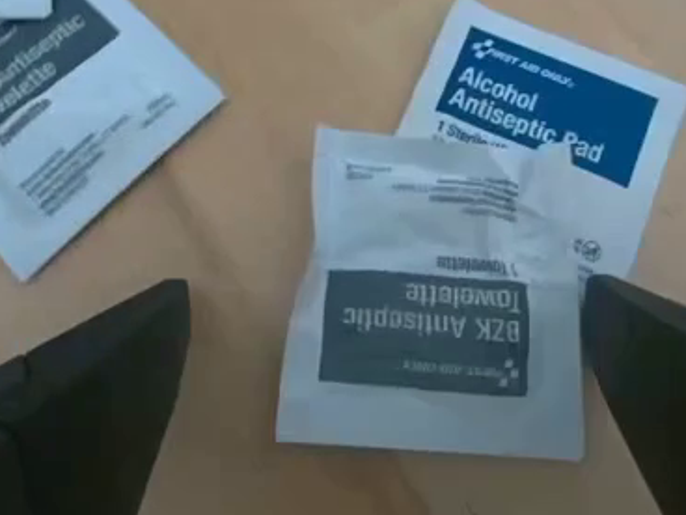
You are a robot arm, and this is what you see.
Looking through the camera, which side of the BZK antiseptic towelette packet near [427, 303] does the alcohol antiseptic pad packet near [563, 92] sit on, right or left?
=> Right.
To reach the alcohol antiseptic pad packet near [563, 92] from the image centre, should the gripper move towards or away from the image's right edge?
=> Towards.
